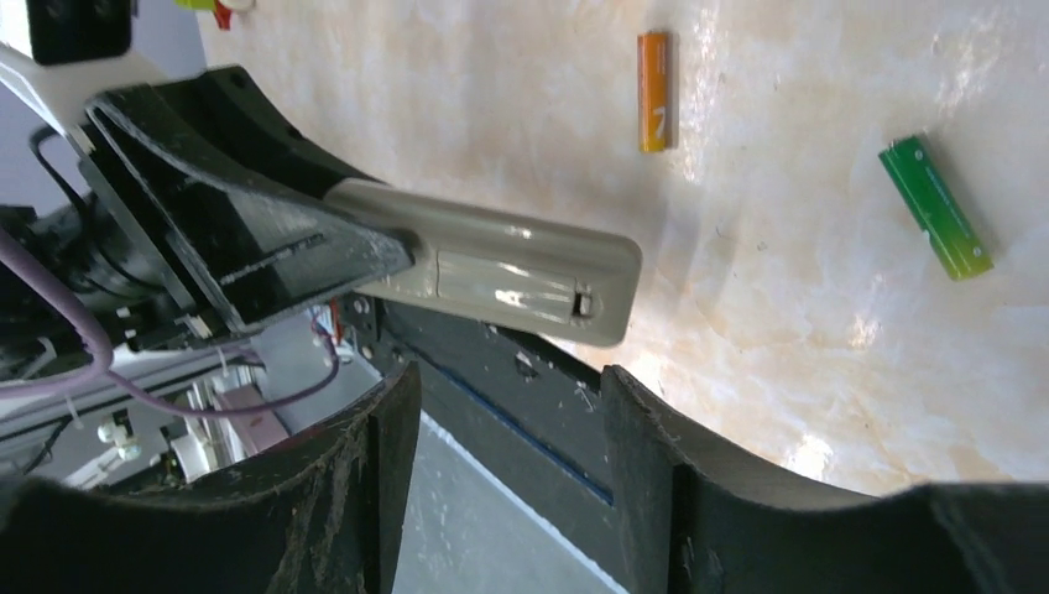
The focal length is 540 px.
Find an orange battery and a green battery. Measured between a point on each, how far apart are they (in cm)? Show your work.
Orange battery: at (653, 42), depth ≈ 19.6 cm
Green battery: at (955, 244), depth ≈ 14.8 cm
Gap across the image ≈ 10.8 cm
Depth gap = 19.6 - 14.8 = 4.8 cm
Straight-line distance = √(gap across the image² + depth gap²) = √(10.8² + 4.8²) = 11.8 cm
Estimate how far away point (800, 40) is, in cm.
16.7
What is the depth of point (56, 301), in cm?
22.6
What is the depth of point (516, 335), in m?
0.323
